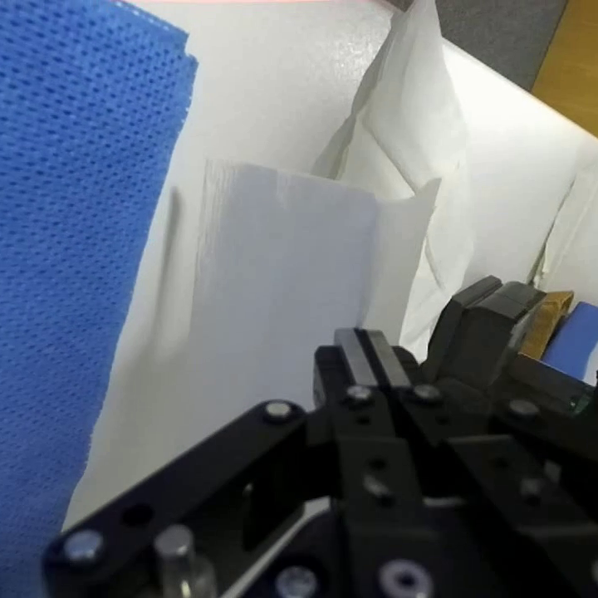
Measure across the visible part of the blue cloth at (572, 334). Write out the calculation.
Physical span ≈ 9.7 cm
Endpoints: (559, 328), (595, 345)
Span in the image = √((595 - 559)² + (345 - 328)²) = 40 px
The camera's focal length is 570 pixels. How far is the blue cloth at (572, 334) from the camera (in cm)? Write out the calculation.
Depth = focal length × physical span / span in the image = 570 × 9.7 / 40 = 138.2 cm
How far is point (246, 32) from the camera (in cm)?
20.9
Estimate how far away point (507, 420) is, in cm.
11.8
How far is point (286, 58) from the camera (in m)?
0.234
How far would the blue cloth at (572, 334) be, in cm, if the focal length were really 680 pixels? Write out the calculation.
Depth = focal length × physical span / span in the image = 680 × 9.7 / 40 = 164.9 cm
